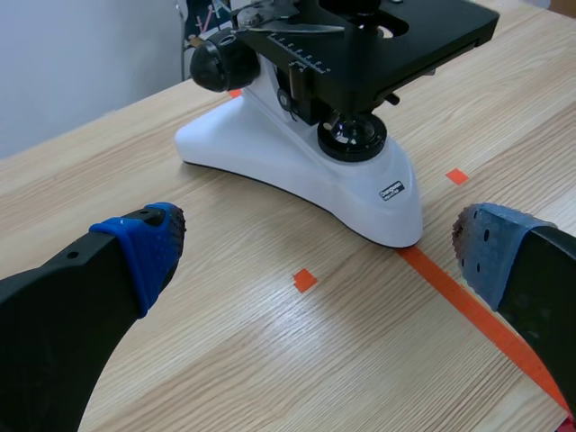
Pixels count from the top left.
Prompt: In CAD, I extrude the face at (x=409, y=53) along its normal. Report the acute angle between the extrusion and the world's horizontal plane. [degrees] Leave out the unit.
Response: 86

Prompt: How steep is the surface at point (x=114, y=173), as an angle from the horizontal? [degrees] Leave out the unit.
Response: 0

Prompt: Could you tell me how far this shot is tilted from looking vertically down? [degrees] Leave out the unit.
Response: 37

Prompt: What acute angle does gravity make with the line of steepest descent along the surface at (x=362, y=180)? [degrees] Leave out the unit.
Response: 60

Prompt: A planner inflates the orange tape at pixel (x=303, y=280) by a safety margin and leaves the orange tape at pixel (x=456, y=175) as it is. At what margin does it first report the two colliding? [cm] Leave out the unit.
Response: 19.5

